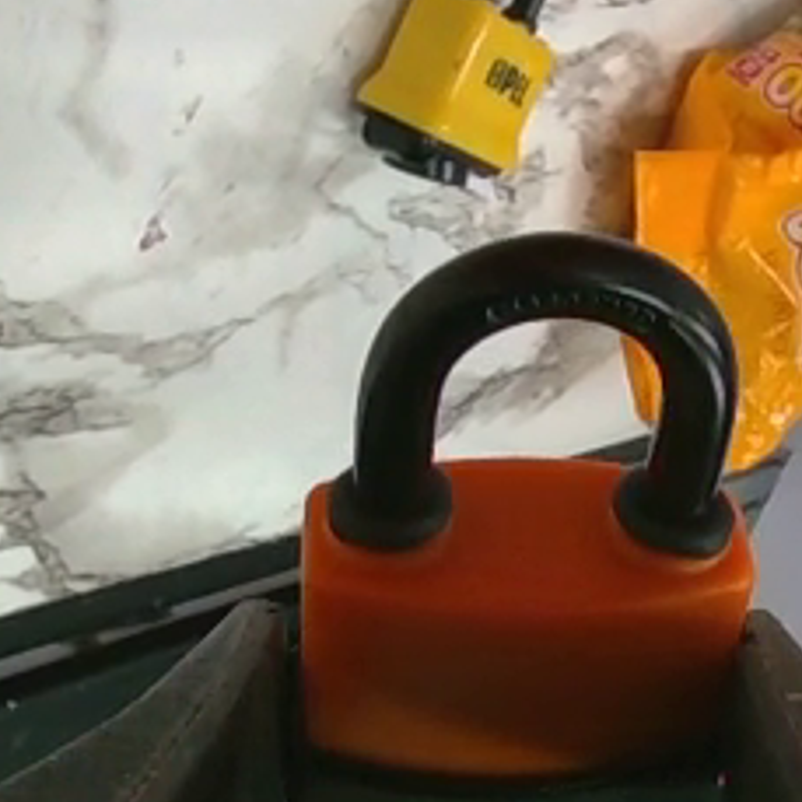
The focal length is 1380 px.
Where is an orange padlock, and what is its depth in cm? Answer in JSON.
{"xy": [523, 607], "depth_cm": 12.1}
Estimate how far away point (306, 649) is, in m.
0.126
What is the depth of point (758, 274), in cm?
46.1
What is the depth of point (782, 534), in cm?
76.3
